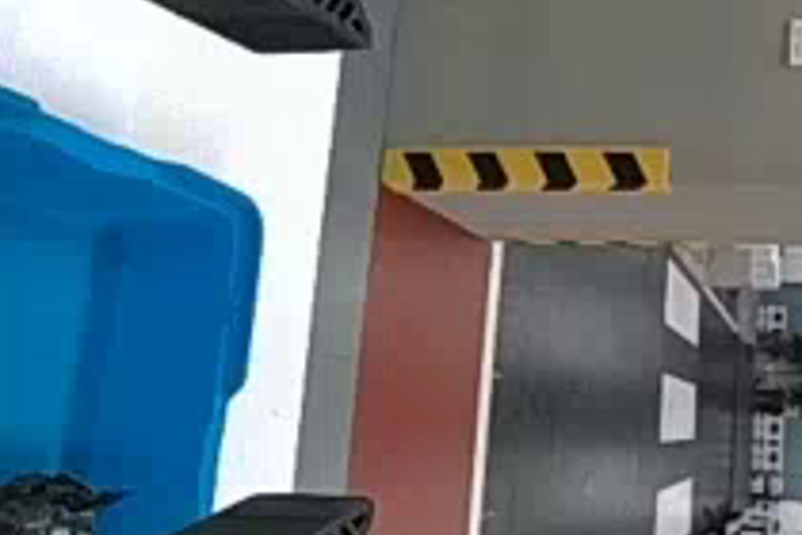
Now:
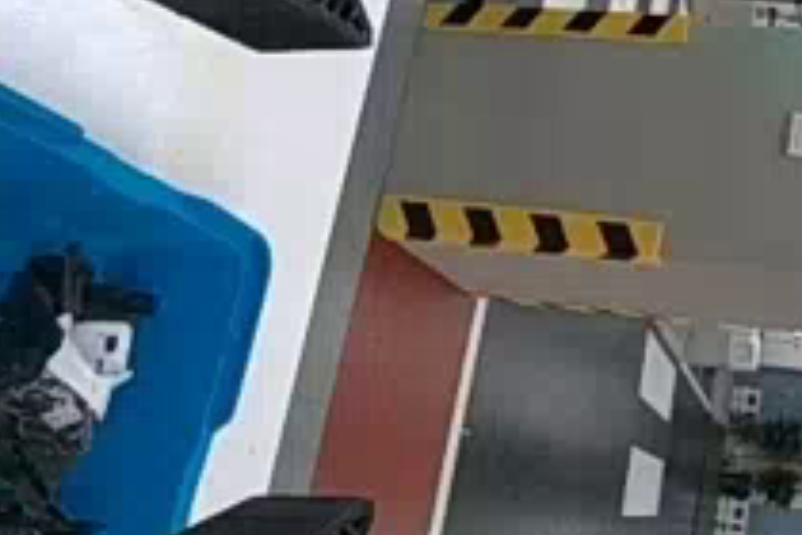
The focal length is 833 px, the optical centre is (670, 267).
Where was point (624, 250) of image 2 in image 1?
[633, 179]
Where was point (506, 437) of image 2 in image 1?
[537, 377]
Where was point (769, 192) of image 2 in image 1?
[774, 106]
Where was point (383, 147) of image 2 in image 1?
[379, 99]
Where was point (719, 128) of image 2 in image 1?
[717, 44]
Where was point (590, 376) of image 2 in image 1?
[614, 309]
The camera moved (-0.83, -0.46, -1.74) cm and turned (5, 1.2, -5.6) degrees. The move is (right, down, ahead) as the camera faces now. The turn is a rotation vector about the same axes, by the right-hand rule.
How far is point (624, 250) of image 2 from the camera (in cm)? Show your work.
In image 1: (633, 179)
Lens distortion: small
Corrected for the turn = (633, 179) rotated by (-5, -1.2, 5.6) degrees = (621, 248)
Shift in x = 621 − 624 = -3 px, too small to triangulate
Depth by eye ≈ 218.8 cm
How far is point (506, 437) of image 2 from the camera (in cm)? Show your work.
In image 1: (537, 377)
Lens distortion: small
Corrected for the turn = (537, 377) rotated by (-5, -1.2, 5.6) degrees = (503, 438)
Shift in x = 503 − 506 = -3 px, too small to triangulate
Depth by eye ≈ 380.0 cm
